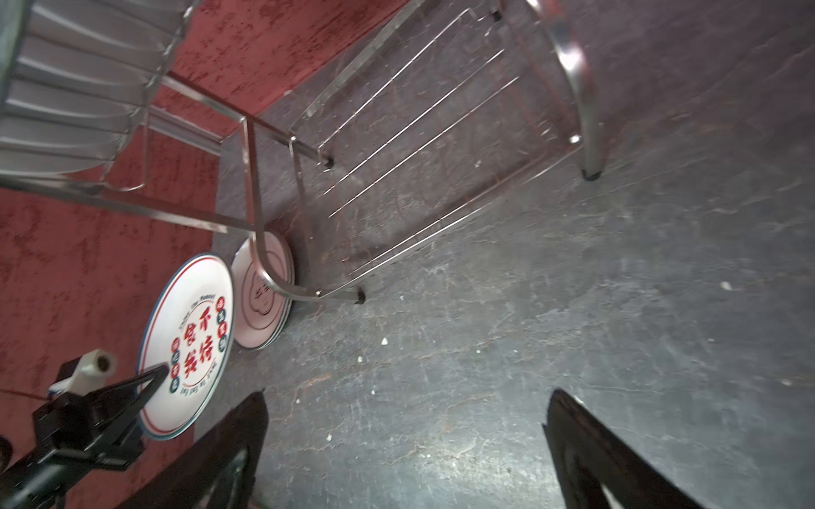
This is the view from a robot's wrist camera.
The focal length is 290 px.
Along the gripper's pointing direction, the dish rack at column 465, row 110 lies ahead of the fingertips by 33.7 centimeters.
In the wrist camera view, aligning the jaws with the dish rack takes a move of 7.7 centimeters to the right and 7.3 centimeters up.
The plate at column 188, row 334 lies to the gripper's left.
